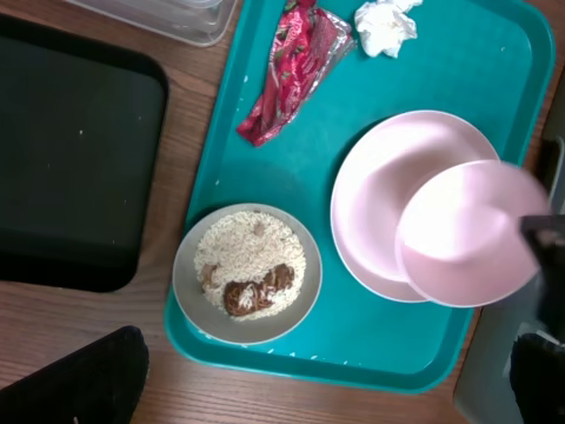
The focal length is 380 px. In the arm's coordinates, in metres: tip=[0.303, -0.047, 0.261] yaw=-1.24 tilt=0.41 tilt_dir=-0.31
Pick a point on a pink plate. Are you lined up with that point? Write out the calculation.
Pink plate: pixel (464, 254)
Where the gripper would land: (258, 213)
Offset right in the image ~ 0.188 m
Offset up in the image ~ -0.039 m
Image right, in the arm's axes = (cos(yaw), sin(yaw)) = (cos(-1.24), sin(-1.24)) = (0.325, -0.946)
Image up, in the arm's axes = (-sin(yaw), cos(yaw)) = (0.946, 0.325)
Move = offset right * image right + offset up * image up = 0.188 * (0.325, -0.946) + (-0.039) * (0.946, 0.325) = (0.024, -0.191) m
Target = tip + move = (0.303, -0.047) + (0.024, -0.191) = (0.327, -0.238) m
Distance to move = sqrt(0.024**2 + (-0.191)**2) = 0.193 m
Lined up (within 0.02 m)? 0.193 >= 0.02, so no
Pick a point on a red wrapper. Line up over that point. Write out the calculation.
Red wrapper: pixel (312, 42)
Where the gripper would land: (258, 213)
Offset right in the image ~ 0.046 m
Offset up in the image ~ 0.145 m
Image right, in the arm's axes = (cos(yaw), sin(yaw)) = (cos(-1.24), sin(-1.24)) = (0.325, -0.946)
Image up, in the arm's axes = (-sin(yaw), cos(yaw)) = (0.946, 0.325)
Move = offset right * image right + offset up * image up = 0.046 * (0.325, -0.946) + 0.145 * (0.946, 0.325) = (0.152, 0.004) m
Target = tip + move = (0.303, -0.047) + (0.152, 0.004) = (0.455, -0.043) m
Distance to move = sqrt(0.152**2 + 0.004**2) = 0.152 m
Lined up before the move (within 0.02 m)? 0.152 >= 0.02, so no
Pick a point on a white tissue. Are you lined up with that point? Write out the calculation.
White tissue: pixel (385, 27)
Where the gripper would land: (258, 213)
Offset right in the image ~ 0.108 m
Offset up in the image ~ 0.162 m
Image right, in the arm's axes = (cos(yaw), sin(yaw)) = (cos(-1.24), sin(-1.24)) = (0.325, -0.946)
Image up, in the arm's axes = (-sin(yaw), cos(yaw)) = (0.946, 0.325)
Move = offset right * image right + offset up * image up = 0.108 * (0.325, -0.946) + 0.162 * (0.946, 0.325) = (0.188, -0.050) m
Target = tip + move = (0.303, -0.047) + (0.188, -0.050) = (0.491, -0.097) m
Distance to move = sqrt(0.188**2 + (-0.050)**2) = 0.195 m
Lined up (within 0.02 m)? 0.195 >= 0.02, so no
